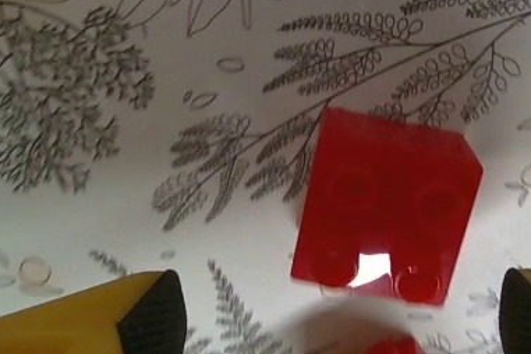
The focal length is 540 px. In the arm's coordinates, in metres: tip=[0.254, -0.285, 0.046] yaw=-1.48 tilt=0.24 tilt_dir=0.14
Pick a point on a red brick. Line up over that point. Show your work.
Red brick: pixel (389, 201)
Going straight down, the gripper lands at: (341, 261)
Error right in the picture ≈ 0.009 m
Error up in the picture ≈ 0.012 m
Picture right, in the arm's axes = (cos(yaw), sin(yaw)) = (cos(-1.48), sin(-1.48)) = (0.091, -0.996)
Picture up, in the arm's axes = (-sin(yaw), cos(yaw)) = (0.996, 0.091)
Move = error right × picture right + error up × picture up = 0.009 × (0.091, -0.996) + 0.012 × (0.996, 0.091) = (0.013, -0.008) m
New position = tip + move = (0.254, -0.285) + (0.013, -0.008) = (0.267, -0.293) m
Length of the move = √(0.013² + (-0.008)²) = 0.015 m
Lined up already (within 0.02 m)? 0.015 < 0.02, so yes
